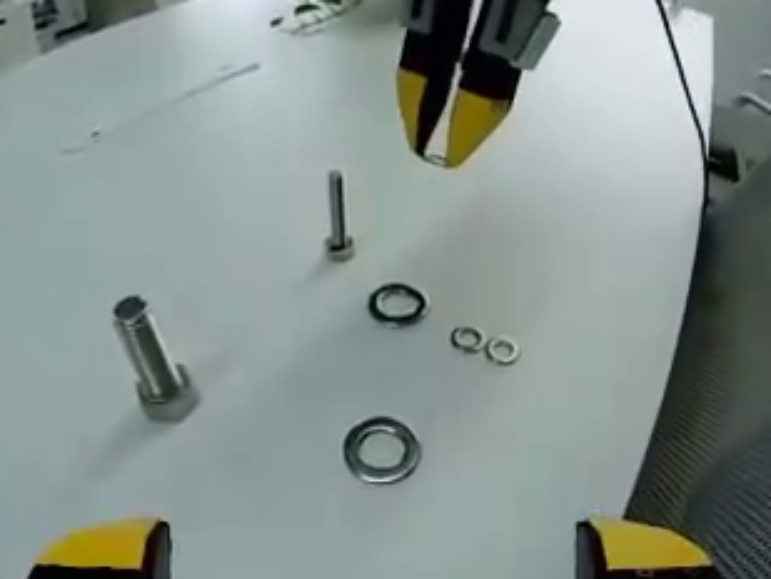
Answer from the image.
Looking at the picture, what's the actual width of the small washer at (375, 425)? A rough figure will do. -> roughly 37mm
